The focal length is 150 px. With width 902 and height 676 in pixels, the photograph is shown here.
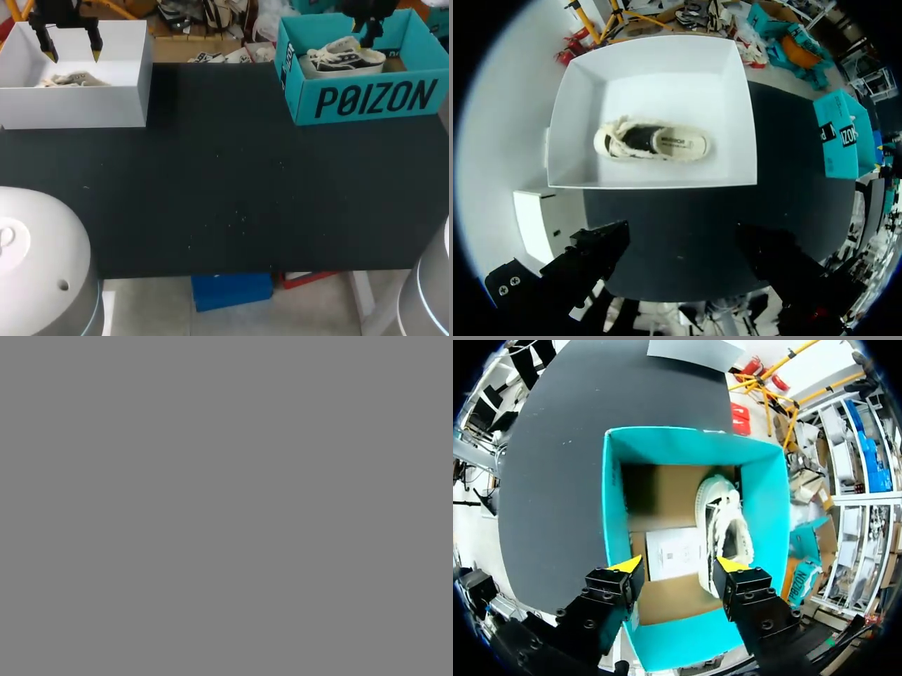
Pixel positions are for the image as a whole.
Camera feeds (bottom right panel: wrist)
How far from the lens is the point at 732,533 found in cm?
27.0

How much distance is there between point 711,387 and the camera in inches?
14.02

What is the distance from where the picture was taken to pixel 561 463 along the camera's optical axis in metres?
0.26

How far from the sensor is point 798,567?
80.2 centimetres

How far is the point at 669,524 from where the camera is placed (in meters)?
0.32

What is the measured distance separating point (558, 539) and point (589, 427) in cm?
26.3

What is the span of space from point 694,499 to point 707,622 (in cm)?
31.1

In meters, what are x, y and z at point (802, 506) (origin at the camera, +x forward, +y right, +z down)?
(1.170, 1.265, 0.001)

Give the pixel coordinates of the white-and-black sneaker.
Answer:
(726, 530)

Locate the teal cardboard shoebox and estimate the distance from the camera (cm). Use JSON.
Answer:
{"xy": [612, 514], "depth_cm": 17.6}

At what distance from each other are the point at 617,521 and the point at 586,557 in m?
0.16

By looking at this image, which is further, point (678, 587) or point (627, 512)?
point (678, 587)

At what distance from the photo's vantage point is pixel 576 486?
271 millimetres

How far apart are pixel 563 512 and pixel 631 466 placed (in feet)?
0.59

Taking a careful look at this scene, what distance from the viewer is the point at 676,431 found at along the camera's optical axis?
0.565 feet

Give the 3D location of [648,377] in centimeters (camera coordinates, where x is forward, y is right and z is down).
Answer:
(30.7, -8.6, -36.7)

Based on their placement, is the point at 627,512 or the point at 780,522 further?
the point at 627,512

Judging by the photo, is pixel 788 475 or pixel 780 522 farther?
pixel 788 475

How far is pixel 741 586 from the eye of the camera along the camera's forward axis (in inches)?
2.72
